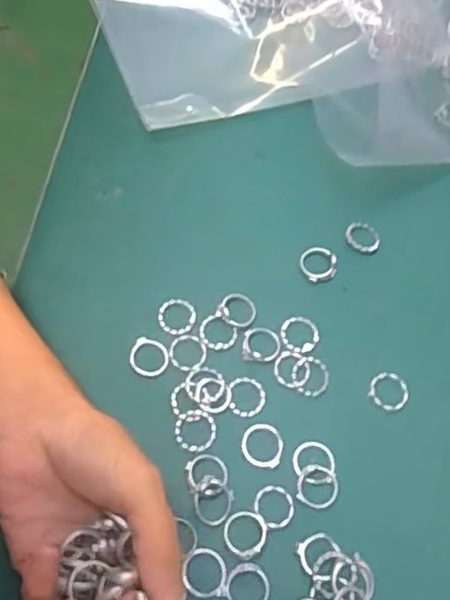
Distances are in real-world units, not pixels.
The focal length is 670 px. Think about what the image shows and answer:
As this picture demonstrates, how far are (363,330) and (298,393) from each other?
0.190 feet

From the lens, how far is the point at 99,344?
1.269 ft

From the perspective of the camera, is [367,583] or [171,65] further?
[171,65]

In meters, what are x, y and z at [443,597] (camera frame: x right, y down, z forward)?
(0.109, 0.148, 0.354)

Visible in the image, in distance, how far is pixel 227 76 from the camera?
0.47 metres

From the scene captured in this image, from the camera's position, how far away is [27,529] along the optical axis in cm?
29.8

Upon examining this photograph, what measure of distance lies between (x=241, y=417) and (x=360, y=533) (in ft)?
0.28

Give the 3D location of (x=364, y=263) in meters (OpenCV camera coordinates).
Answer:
(0.087, -0.024, 0.427)

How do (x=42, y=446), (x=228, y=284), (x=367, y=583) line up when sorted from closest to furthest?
(x=42, y=446) < (x=367, y=583) < (x=228, y=284)

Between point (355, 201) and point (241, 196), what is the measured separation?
0.07 metres

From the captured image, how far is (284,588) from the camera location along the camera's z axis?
345 mm

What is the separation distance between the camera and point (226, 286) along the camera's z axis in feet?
1.34

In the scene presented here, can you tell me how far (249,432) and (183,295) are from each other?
0.09 meters

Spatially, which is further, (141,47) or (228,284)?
(141,47)

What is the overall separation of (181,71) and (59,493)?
1.000 feet

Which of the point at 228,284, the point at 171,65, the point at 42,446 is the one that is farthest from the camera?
the point at 171,65

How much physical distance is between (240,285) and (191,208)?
0.06 meters

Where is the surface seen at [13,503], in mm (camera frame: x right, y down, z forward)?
(-93, 88, 296)

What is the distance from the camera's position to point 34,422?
299mm

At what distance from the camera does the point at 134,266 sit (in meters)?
0.41

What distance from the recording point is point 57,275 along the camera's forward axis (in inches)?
15.84

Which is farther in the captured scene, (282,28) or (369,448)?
(282,28)

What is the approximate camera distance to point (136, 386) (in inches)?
14.96
